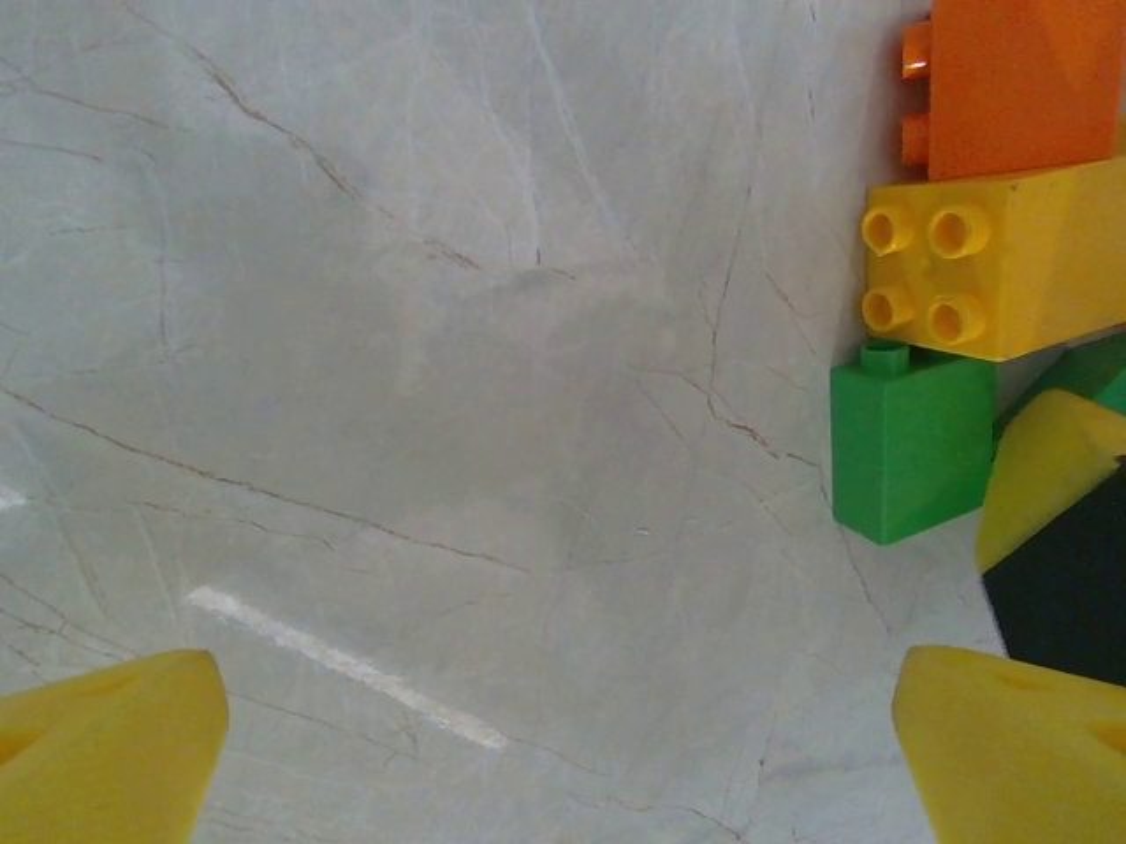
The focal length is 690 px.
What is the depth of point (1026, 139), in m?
0.122
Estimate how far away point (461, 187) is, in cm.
11.2
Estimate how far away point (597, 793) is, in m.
0.158
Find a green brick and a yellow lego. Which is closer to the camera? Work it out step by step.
Green brick: at (912, 412), depth ≈ 14.2 cm
Yellow lego: at (998, 268), depth ≈ 11.9 cm
Compare the depths: 11.9 < 14.2
Answer: yellow lego
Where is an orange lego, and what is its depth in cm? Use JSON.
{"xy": [1026, 71], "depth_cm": 11.9}
